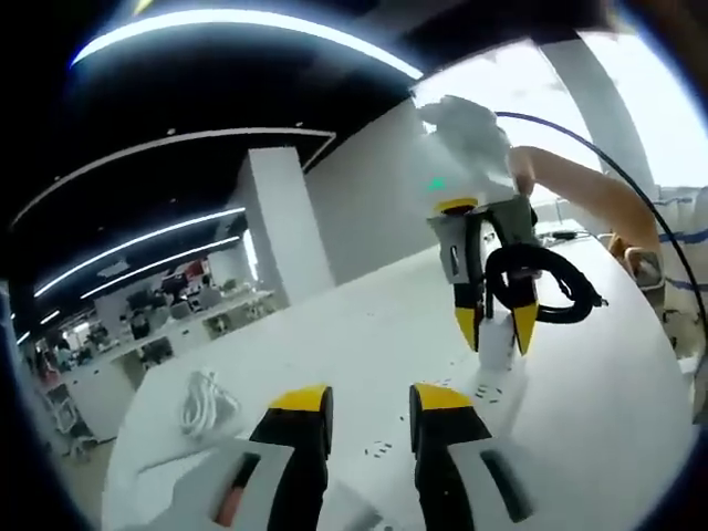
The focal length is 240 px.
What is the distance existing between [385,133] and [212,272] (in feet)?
15.189

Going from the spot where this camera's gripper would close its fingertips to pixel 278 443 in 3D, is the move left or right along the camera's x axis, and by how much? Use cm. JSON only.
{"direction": "left", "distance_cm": 2.7}

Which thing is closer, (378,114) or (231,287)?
(378,114)

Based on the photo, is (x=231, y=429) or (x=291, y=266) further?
(x=291, y=266)

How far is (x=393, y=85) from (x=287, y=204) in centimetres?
198.7

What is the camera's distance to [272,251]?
2.466 metres

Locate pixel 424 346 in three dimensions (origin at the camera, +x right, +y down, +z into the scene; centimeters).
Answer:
(9.1, 10.4, 33.9)

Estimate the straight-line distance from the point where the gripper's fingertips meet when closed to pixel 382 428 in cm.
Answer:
9.9

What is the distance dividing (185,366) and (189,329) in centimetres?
154.1

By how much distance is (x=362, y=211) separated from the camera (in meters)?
3.069

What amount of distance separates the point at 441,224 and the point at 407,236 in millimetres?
2627

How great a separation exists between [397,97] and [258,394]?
3058 millimetres

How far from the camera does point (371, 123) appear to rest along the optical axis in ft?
8.273

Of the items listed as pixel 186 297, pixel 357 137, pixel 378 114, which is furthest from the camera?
pixel 186 297

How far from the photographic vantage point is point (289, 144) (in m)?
2.676

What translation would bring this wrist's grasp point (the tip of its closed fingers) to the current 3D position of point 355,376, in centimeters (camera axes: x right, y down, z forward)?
(-1.0, 8.8, 18.6)

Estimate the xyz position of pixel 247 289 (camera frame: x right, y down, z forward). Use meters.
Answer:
(-2.269, 0.202, 4.105)

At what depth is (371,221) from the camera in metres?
3.029

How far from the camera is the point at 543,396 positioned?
0.149m

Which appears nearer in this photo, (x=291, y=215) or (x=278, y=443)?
(x=278, y=443)

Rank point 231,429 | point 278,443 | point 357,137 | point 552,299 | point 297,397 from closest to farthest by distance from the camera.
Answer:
point 278,443
point 297,397
point 231,429
point 552,299
point 357,137

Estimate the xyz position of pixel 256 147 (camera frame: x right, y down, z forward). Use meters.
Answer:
(-1.462, -1.762, 2.531)

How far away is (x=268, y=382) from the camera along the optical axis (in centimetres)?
35.0

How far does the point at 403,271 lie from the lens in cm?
105.4

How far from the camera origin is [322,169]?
330.2 cm

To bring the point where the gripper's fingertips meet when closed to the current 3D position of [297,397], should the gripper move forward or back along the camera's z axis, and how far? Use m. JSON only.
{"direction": "back", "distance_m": 0.033}

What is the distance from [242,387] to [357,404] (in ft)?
0.772
